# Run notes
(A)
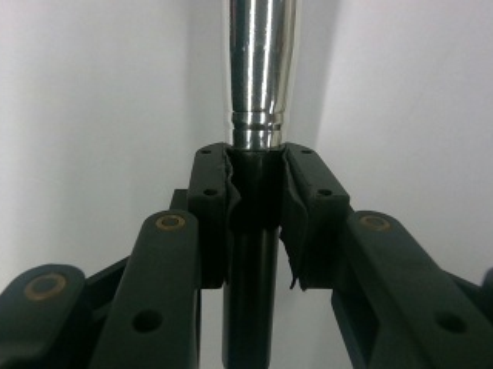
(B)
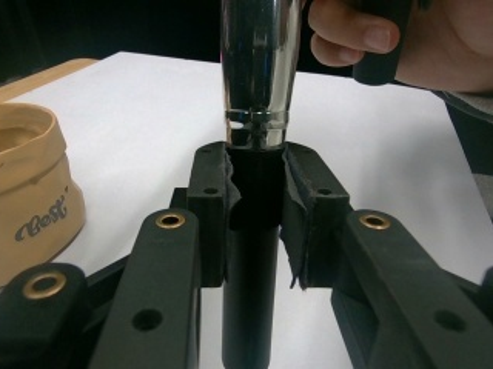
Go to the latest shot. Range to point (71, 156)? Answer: 29.7 cm
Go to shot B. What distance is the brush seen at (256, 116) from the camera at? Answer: 8.3 cm
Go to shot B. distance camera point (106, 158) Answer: 29.6 cm
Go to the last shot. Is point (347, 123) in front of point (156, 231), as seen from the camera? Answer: no
